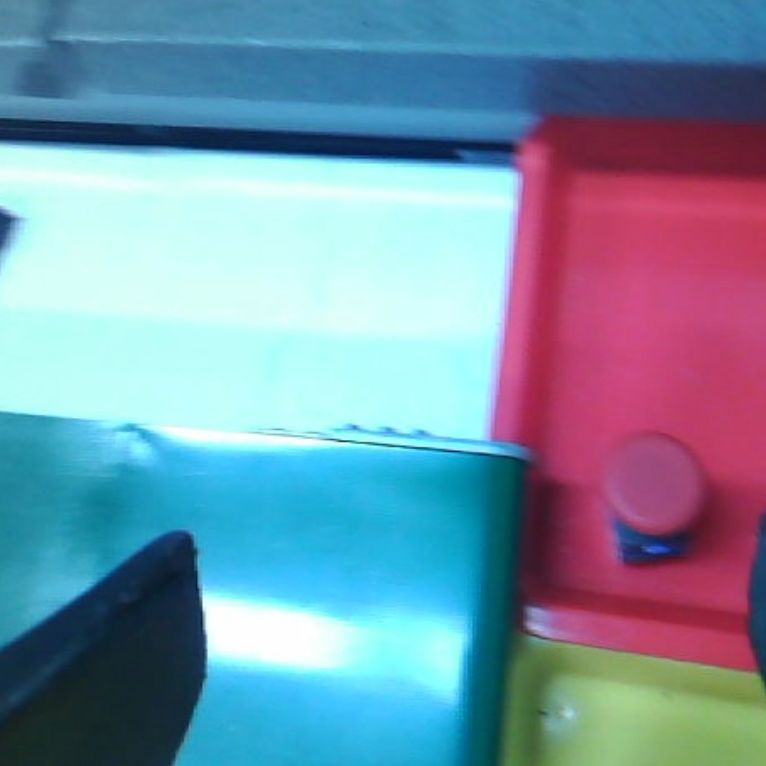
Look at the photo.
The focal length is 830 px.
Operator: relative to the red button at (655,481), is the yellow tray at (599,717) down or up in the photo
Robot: down
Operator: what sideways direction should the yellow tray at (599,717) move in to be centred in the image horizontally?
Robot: left
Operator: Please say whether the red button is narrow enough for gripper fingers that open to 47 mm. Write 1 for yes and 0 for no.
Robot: 1
